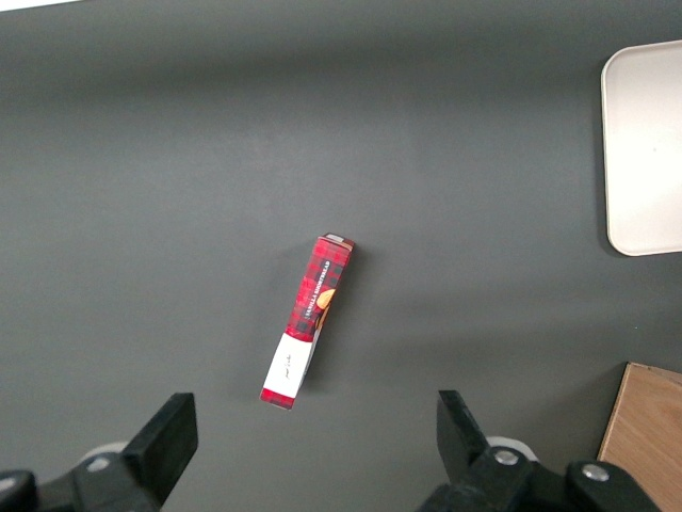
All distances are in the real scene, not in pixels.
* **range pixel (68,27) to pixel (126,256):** 30.9 centimeters.
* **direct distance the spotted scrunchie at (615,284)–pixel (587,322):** No spotted scrunchie in this image.
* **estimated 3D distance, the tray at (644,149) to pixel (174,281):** 65.4 centimeters.
